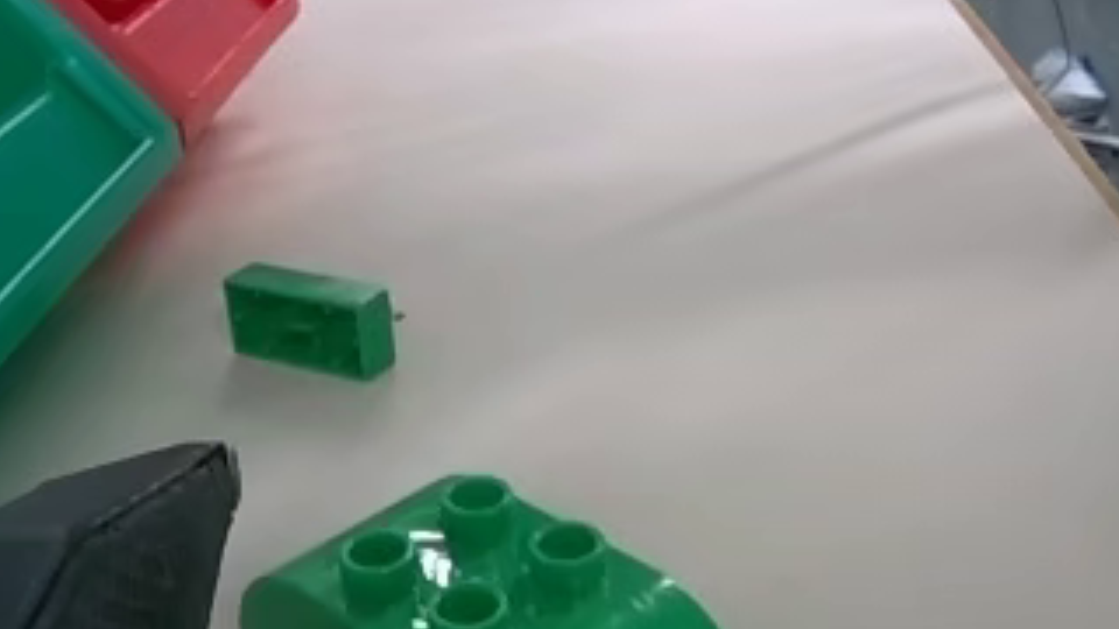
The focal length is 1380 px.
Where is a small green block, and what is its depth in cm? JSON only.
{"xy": [298, 319], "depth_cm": 25.6}
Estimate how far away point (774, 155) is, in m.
0.343
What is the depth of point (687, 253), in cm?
29.5
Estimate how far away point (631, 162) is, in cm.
34.5
